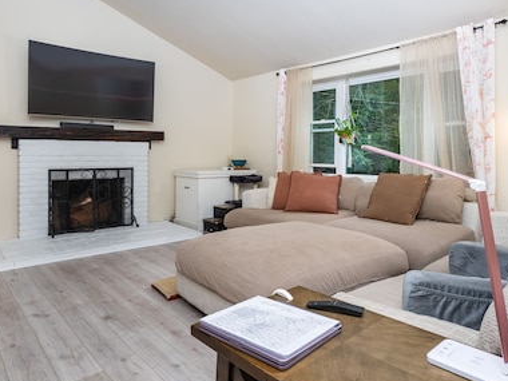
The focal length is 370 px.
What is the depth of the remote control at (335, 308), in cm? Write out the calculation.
Opposite edges: (307, 302), (364, 312)
Actual size parallel to the image plane: about 16.7 cm
Apparent size = sqrt((364 - 307)^2 + (312 - 302)^2) = 58 px
Distance = focal length * actual size / apparent size = 370 * 16.7 / 58 = 106.5 cm
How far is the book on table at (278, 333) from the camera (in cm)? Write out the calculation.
Opposite edges: (198, 322), (341, 328)
Actual size parallel to the image plane: about 35.6 cm
Apparent size = sqrt((341 - 198)^2 + (328 - 322)^2) = 143 px
Distance = focal length * actual size / apparent size = 370 * 35.6 / 143 = 92.1 cm
